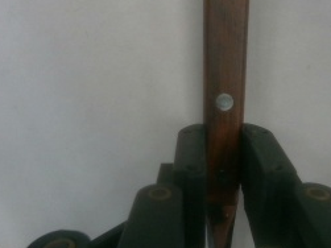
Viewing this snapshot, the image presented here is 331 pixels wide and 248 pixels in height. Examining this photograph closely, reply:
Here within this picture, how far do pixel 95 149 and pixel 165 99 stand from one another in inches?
1.43

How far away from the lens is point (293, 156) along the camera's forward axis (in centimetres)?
11.3

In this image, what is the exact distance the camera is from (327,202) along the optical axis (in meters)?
0.06

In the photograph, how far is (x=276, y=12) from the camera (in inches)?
4.43

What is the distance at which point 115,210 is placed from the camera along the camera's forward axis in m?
0.12

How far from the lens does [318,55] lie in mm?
110

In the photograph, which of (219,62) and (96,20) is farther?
(96,20)

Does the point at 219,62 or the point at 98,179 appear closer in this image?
the point at 219,62

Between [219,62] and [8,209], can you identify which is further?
[8,209]

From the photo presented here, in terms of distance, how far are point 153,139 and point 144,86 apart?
2.2 centimetres

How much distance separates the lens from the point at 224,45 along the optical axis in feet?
0.27

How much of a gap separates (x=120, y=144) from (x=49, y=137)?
3.1cm

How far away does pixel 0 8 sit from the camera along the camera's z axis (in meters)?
0.13

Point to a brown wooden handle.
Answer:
(224, 62)

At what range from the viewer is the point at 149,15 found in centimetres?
12.0

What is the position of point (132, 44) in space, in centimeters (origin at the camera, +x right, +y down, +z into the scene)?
(-1.3, -3.3, 12.1)

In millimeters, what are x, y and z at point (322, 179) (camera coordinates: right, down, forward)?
(64, 23, 111)
